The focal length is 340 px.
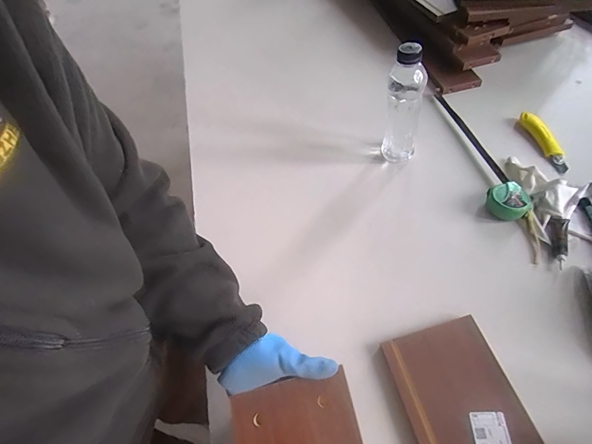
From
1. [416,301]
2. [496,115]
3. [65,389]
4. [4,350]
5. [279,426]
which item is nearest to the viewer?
[4,350]

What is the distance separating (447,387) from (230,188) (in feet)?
1.77

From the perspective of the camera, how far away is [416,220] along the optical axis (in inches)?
24.16

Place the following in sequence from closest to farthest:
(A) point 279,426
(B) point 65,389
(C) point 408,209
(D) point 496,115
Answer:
(B) point 65,389
(A) point 279,426
(C) point 408,209
(D) point 496,115

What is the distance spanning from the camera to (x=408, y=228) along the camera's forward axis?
1.985ft

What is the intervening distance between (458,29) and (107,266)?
0.93 metres

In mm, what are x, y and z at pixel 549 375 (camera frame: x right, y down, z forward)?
(339, 205, 422)

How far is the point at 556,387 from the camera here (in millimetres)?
413

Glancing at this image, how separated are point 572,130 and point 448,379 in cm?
87.8

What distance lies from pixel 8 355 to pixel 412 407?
421mm

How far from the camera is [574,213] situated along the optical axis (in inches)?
21.64

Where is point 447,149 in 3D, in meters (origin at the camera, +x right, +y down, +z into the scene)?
(0.339, -0.163, 0.724)

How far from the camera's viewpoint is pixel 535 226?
0.54 m

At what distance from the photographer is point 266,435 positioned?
0.38 meters

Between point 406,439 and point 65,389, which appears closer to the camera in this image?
point 65,389

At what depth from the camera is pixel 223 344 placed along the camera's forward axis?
1.255 feet

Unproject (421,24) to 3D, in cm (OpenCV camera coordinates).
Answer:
(35.1, -55.3, 91.2)

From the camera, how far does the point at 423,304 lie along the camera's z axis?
50.4cm

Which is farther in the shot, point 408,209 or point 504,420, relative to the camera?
point 408,209

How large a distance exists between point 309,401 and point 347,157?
19.00 inches

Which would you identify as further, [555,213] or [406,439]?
[555,213]

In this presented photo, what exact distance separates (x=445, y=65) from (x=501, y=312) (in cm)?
67.7

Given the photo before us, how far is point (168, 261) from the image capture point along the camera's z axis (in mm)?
370
